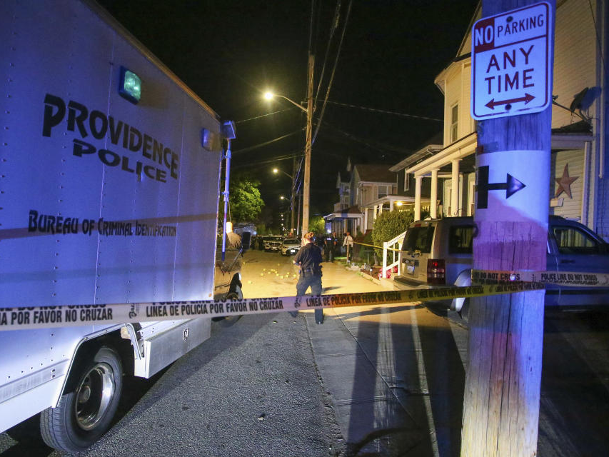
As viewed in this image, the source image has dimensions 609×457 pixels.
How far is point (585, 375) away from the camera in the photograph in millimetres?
5042

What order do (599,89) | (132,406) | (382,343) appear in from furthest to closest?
(599,89), (382,343), (132,406)

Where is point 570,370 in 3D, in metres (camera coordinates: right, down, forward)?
(3.26, 1.74, 5.25)

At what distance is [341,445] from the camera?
355 centimetres

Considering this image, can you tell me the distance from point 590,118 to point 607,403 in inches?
358

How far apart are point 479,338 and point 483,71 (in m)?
1.42

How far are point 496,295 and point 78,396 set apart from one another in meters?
3.08

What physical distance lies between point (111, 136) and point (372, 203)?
28271 millimetres

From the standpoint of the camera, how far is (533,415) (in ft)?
6.94

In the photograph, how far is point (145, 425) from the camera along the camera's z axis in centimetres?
377

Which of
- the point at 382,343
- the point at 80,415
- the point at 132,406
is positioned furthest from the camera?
the point at 382,343

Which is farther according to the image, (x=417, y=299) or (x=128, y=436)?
(x=128, y=436)

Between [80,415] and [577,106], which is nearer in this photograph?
[80,415]

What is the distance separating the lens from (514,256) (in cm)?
213

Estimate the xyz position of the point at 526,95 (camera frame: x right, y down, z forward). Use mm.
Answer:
(1117, -670, 2145)

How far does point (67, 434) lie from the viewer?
304 centimetres

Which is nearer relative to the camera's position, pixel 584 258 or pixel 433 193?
pixel 584 258

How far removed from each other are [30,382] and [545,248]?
3123 mm

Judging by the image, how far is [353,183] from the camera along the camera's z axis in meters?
42.9

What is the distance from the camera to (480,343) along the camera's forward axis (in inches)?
85.6

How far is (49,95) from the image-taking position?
262cm

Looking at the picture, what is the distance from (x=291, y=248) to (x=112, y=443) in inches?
936

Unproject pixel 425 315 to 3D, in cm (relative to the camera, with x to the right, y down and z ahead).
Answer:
(248, 178, 866)
